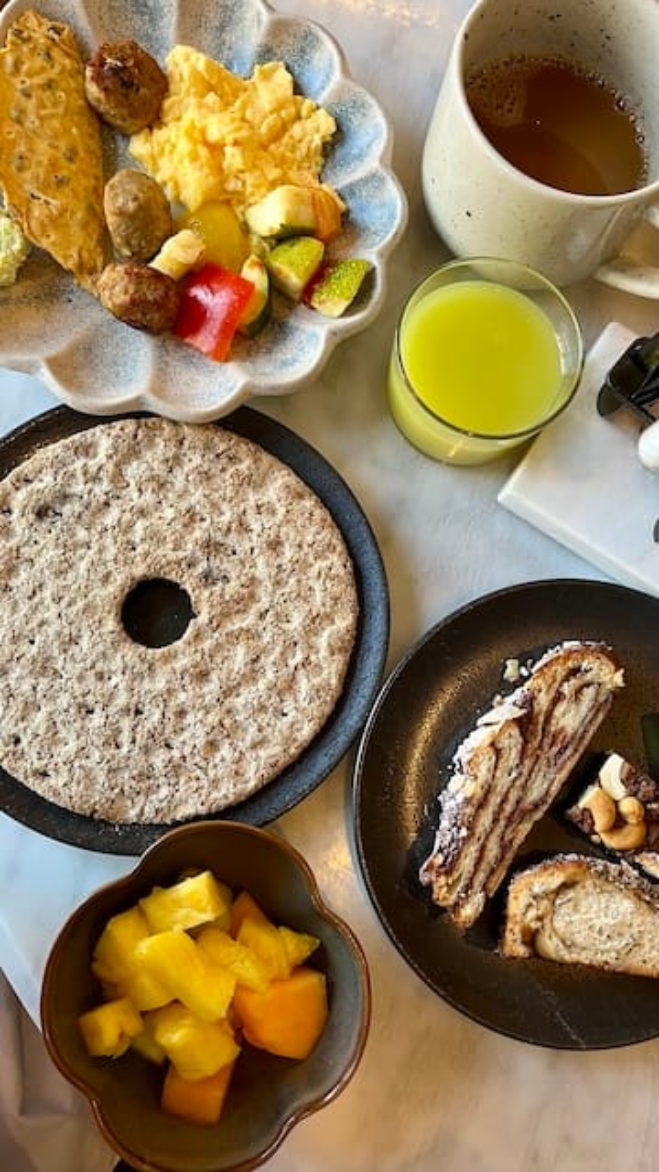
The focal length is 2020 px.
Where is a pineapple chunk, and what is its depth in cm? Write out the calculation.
Location: (187, 973)
Opposite edges: (147, 938), (227, 1008)
Apparent size = √((227 − 147)² + (1008 − 938)²) = 106 px
Real size ≈ 4.0 cm
Depth = focal length × real size ÷ apparent size = 2020 × 4.0 ÷ 106 = 76.2 cm
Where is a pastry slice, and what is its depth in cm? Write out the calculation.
Location: (515, 773)
Opposite edges: (434, 901), (592, 645)
Apparent size = √((592 − 434)² + (901 − 645)²) = 301 px
Real size ≈ 12.1 cm
Depth = focal length × real size ÷ apparent size = 2020 × 12.1 ÷ 301 = 81.2 cm
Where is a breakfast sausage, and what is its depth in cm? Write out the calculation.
Location: (125, 85)
Opposite edges: (107, 41), (141, 129)
Apparent size = √((141 − 107)² + (129 − 41)²) = 94 px
Real size ≈ 3.8 cm
Depth = focal length × real size ÷ apparent size = 2020 × 3.8 ÷ 94 = 81.7 cm
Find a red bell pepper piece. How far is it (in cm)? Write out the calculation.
Location: (211, 308)
Opposite edges: (202, 352), (220, 268)
Apparent size = √((220 − 202)² + (352 − 268)²) = 86 px
Real size ≈ 3.4 cm
Depth = focal length × real size ÷ apparent size = 2020 × 3.4 ÷ 86 = 79.9 cm
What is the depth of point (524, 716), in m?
0.814
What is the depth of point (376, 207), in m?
0.828
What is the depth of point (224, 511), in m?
0.821
